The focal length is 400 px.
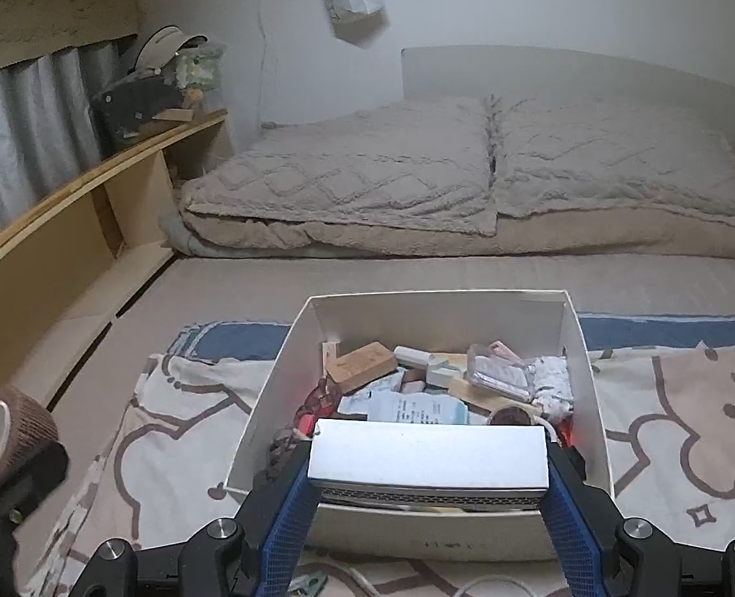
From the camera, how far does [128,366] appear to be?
613 mm

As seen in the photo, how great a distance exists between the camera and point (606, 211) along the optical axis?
2.294 feet

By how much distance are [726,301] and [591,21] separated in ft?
2.654

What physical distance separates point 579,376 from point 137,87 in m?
1.214

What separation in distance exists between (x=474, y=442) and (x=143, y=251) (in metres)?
1.116

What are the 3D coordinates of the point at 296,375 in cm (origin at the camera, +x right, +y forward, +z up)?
(-8.0, 43.7, -8.3)

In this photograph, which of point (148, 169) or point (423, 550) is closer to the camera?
point (423, 550)

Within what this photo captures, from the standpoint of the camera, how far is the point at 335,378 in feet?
1.429

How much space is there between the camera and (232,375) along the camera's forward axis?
52.1 centimetres

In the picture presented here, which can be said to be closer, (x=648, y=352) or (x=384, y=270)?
(x=648, y=352)

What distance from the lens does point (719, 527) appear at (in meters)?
0.225

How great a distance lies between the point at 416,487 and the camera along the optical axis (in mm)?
89

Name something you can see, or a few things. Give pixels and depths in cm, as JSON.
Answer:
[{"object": "flat white case", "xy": [427, 459], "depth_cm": 9.5}, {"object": "white box", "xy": [427, 524], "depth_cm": 24.5}]

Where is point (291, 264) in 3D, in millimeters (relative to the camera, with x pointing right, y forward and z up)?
(-162, 845, 74)

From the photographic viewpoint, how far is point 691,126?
0.692m

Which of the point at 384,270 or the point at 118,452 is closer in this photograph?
the point at 118,452

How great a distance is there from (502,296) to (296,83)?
0.959 meters

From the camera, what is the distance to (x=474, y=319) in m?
0.451
